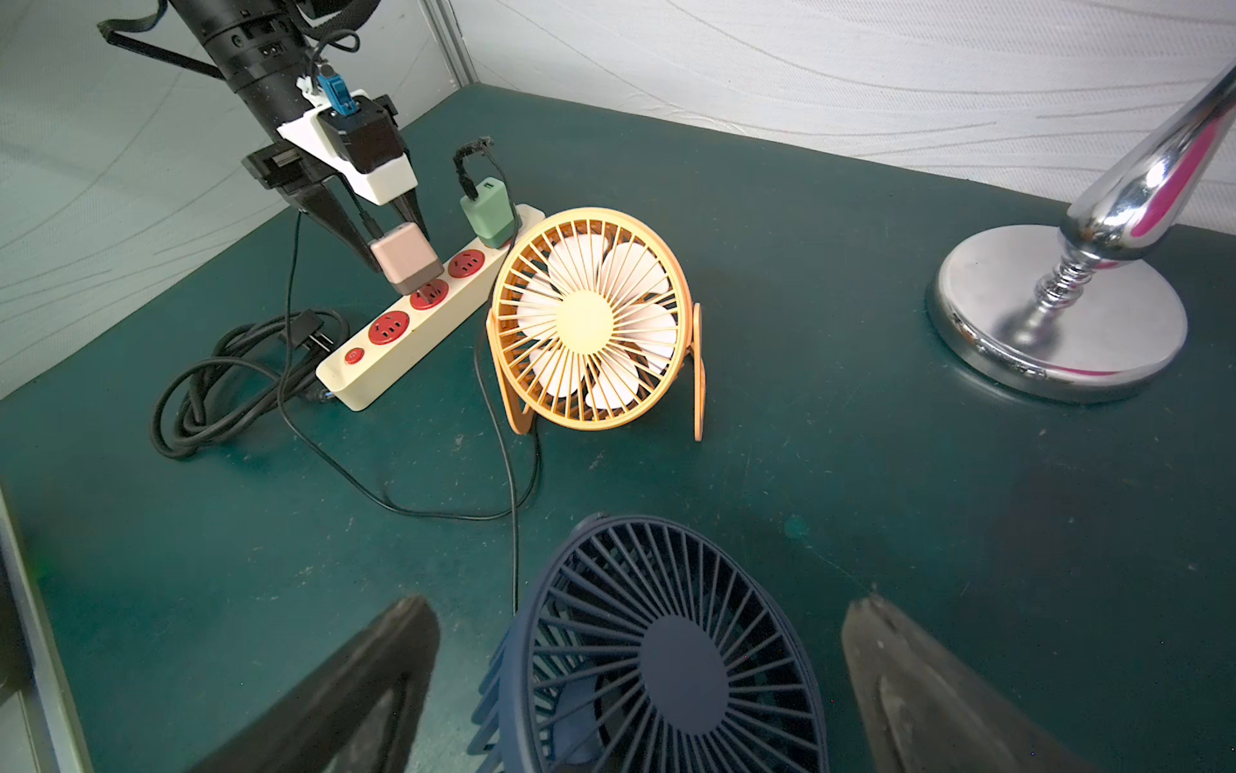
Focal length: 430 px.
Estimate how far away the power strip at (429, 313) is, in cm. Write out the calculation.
Physical size ≈ 19.6 cm
Endpoints: (333, 393), (505, 251)
Apparent size = √((505 - 333)² + (393 - 251)²) = 223 px
Depth = focal length · physical size / apparent size = 430 · 19.6 / 223 = 37.8 cm
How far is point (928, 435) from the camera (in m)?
0.30
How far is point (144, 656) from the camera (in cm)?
28.8
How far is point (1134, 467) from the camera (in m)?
0.27
